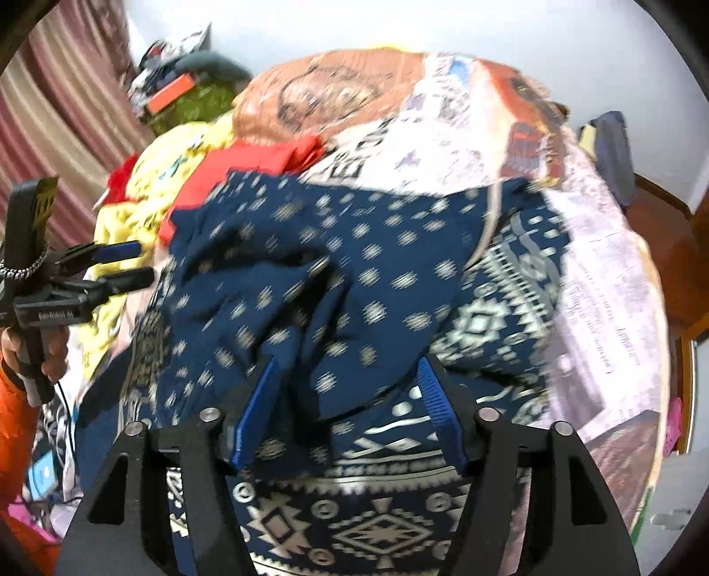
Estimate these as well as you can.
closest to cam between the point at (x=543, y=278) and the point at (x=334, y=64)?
point at (x=543, y=278)
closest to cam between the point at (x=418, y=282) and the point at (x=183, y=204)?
point at (x=418, y=282)
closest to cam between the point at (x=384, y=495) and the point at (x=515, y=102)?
point at (x=384, y=495)
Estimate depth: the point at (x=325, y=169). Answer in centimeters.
33.5
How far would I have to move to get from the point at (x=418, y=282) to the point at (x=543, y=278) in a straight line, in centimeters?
9.5
